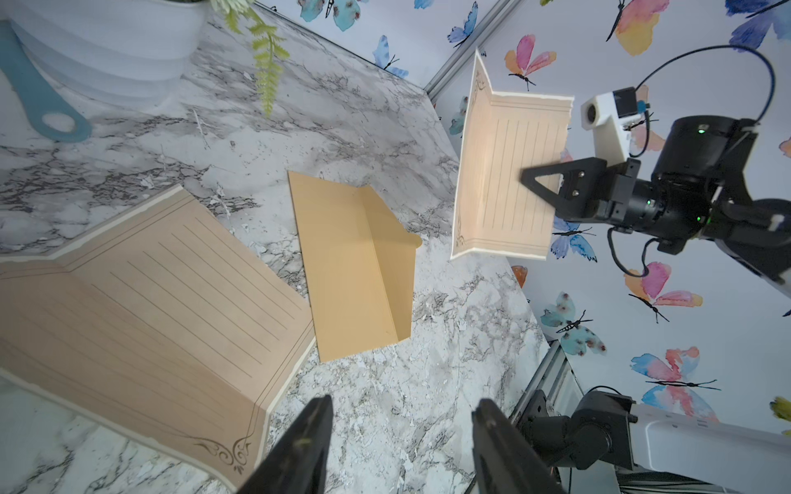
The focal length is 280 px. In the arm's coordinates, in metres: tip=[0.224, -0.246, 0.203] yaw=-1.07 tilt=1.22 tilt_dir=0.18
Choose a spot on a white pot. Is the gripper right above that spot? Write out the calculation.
White pot: pixel (116, 48)
Going straight down, the gripper lands at: (236, 441)
Error right in the picture ≈ -0.173 m
Error up in the picture ≈ 0.215 m
Picture right, in the arm's axes = (cos(yaw), sin(yaw)) = (cos(-1.07), sin(-1.07)) = (0.480, -0.877)
Picture up, in the arm's axes = (-sin(yaw), cos(yaw)) = (0.877, 0.480)
Move = error right × picture right + error up × picture up = -0.173 × (0.480, -0.877) + 0.215 × (0.877, 0.480) = (0.106, 0.255) m
New position = tip + move = (0.224, -0.246) + (0.106, 0.255) = (0.330, 0.009) m
Length of the move = √(0.106² + 0.255²) = 0.276 m
Lined up (within 0.02 m)? 0.276 ≥ 0.02, so no
